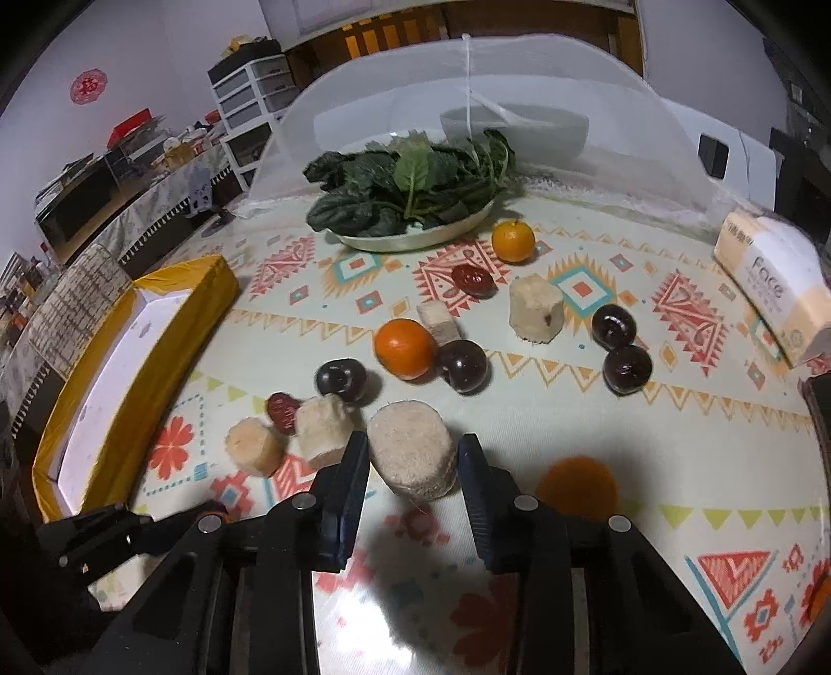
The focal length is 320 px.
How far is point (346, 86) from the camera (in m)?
0.349
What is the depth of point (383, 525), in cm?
13.5
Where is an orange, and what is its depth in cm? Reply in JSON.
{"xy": [405, 348], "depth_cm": 16.1}
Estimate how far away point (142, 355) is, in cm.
26.7
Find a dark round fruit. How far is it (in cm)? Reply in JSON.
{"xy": [627, 366], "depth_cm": 13.5}
